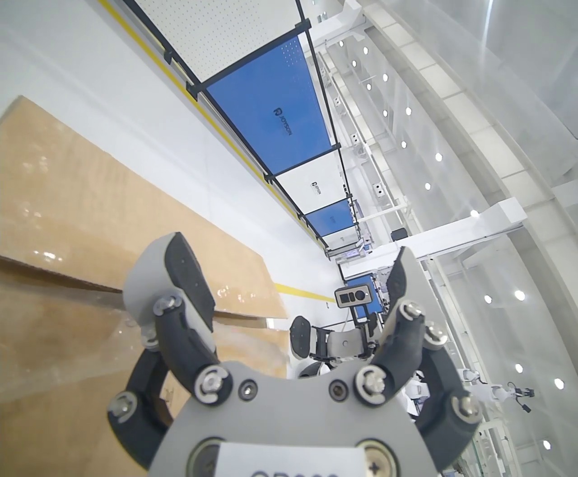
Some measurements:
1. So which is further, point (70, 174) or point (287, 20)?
Between point (70, 174) and point (287, 20), the object deeper in the scene is point (287, 20).
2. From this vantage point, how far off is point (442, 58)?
In camera coordinates, point (442, 58) has a depth of 5.36 metres.
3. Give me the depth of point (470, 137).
The estimated depth of point (470, 137) from the camera is 5.24 metres.
